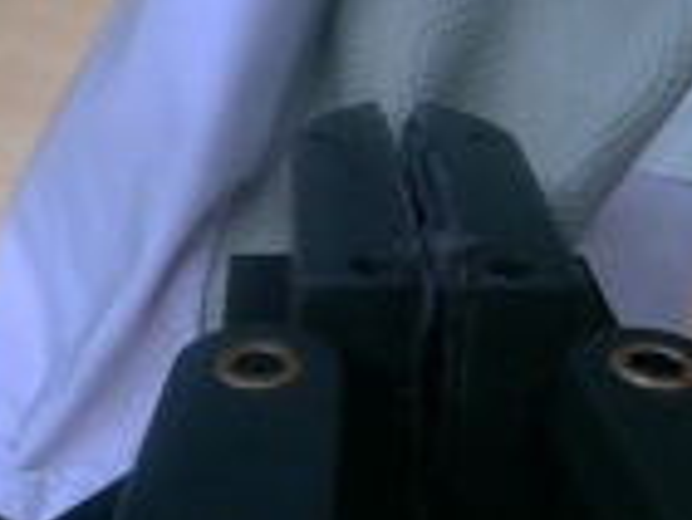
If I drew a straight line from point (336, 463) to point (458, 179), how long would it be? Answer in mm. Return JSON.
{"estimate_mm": 35}
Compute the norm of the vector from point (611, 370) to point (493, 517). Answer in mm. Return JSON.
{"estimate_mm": 16}
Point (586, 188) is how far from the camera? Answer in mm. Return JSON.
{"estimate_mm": 145}
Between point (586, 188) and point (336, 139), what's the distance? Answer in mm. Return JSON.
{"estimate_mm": 52}
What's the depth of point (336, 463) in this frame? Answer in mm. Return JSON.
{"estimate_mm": 65}
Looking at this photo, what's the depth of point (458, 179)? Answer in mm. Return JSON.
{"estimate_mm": 93}
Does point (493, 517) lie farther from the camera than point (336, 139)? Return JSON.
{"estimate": false}
